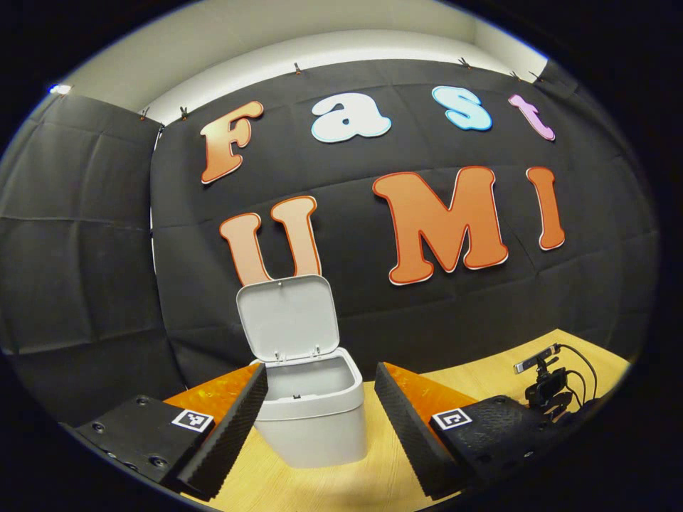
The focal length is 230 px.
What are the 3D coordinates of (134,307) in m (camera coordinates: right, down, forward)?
(-0.686, 0.197, 0.509)

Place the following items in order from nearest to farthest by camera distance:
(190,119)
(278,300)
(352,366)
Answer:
(352,366) < (278,300) < (190,119)

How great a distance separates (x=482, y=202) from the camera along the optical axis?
1.815ft

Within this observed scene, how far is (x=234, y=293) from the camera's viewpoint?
708 millimetres

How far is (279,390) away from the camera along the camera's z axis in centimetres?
48.2

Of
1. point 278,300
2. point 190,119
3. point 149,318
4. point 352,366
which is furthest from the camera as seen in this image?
point 190,119

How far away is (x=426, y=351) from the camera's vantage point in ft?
2.10

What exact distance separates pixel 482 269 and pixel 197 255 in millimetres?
928

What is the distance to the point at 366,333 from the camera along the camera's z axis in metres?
0.65

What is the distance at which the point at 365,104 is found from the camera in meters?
0.60

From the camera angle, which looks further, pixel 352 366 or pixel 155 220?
pixel 155 220

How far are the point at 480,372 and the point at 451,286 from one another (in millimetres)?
394

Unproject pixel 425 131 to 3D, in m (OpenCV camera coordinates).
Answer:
(0.273, -0.434, 0.577)

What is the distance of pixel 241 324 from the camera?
0.70 m

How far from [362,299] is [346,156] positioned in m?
0.48

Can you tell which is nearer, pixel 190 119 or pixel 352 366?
pixel 352 366

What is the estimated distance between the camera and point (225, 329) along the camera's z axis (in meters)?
0.68

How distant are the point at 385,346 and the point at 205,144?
42.56 inches

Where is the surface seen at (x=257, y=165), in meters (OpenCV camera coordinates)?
(-0.274, -0.347, 0.667)

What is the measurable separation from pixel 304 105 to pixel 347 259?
0.64 m

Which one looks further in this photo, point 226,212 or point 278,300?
point 226,212

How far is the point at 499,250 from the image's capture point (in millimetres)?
559

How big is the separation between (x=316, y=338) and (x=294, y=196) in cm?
45.0
